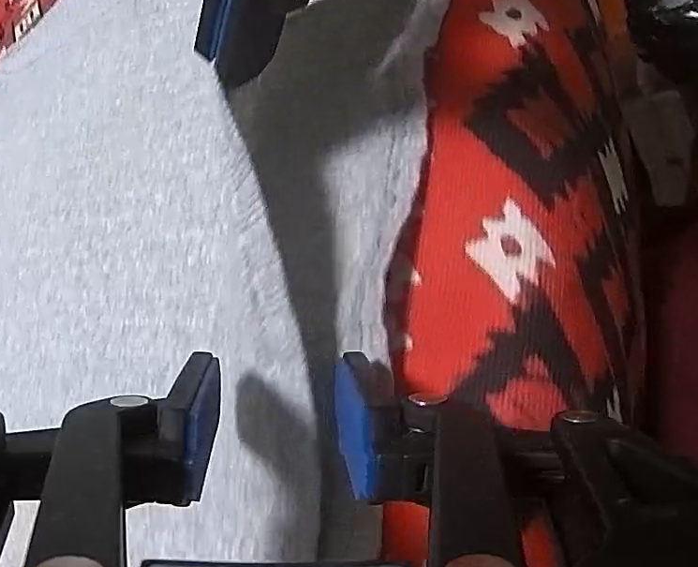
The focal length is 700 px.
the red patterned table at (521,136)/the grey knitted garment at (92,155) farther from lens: grey knitted garment
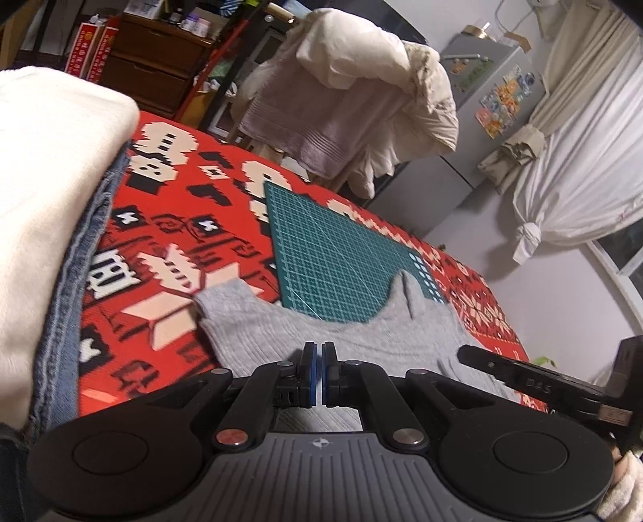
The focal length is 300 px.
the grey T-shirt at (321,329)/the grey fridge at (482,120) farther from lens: grey fridge
